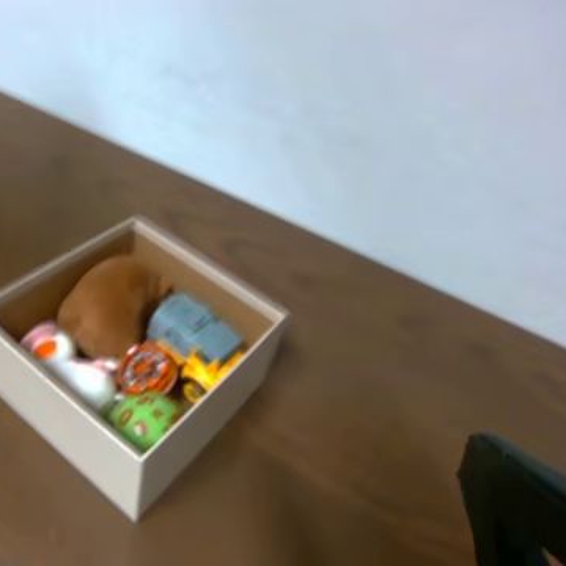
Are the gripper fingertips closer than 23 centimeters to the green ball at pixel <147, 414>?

no

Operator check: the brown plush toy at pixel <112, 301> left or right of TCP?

left

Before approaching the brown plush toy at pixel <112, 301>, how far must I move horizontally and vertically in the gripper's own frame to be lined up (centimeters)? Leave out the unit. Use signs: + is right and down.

[-9.6, 13.6]

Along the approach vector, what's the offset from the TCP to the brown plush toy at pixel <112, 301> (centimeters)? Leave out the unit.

33.8

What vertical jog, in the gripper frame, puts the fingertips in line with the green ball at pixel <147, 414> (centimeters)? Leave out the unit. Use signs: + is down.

18.7

